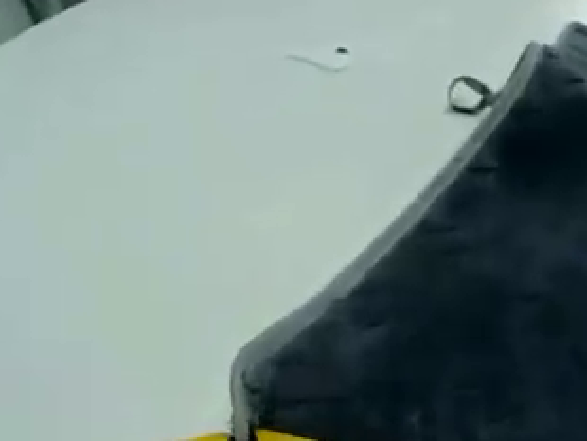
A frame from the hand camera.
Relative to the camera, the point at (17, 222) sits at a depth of 20.4 centimeters.
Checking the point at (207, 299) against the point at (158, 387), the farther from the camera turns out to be the point at (207, 299).
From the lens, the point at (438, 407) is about 12.1 centimeters away.
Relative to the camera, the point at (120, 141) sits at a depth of 25.0 centimeters.
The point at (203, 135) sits 24.6 centimeters from the camera.
